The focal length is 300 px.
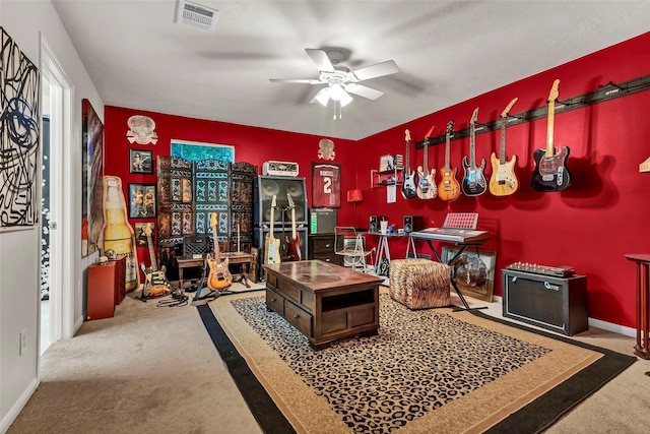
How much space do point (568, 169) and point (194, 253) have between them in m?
4.74

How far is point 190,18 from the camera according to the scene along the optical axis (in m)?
2.35

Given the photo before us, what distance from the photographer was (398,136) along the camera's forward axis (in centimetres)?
530

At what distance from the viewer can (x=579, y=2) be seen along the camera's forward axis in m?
2.22

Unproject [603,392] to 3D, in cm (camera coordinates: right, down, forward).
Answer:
(169, 106, 182)

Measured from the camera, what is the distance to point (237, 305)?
11.5 feet

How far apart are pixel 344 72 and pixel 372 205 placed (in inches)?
134

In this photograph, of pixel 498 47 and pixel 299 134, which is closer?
pixel 498 47

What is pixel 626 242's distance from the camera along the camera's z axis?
8.95 ft

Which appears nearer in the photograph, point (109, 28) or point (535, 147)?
point (109, 28)

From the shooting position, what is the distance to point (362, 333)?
2.64 m

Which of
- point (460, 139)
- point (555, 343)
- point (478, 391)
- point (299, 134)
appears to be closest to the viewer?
point (478, 391)

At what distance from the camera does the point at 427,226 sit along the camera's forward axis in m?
4.75

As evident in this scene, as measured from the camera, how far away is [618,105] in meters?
2.78

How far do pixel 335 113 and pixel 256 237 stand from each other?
2.34 meters

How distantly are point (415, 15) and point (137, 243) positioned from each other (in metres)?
4.53

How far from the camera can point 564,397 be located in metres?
1.75

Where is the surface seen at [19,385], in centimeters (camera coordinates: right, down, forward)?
(-170, 94, 167)

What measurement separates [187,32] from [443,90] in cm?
294

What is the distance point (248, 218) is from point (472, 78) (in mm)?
3698

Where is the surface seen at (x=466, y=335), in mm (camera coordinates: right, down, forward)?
(1245, 1045, 2641)

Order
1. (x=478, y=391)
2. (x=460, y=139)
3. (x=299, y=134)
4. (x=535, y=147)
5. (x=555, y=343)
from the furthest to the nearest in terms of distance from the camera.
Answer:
(x=299, y=134)
(x=460, y=139)
(x=535, y=147)
(x=555, y=343)
(x=478, y=391)
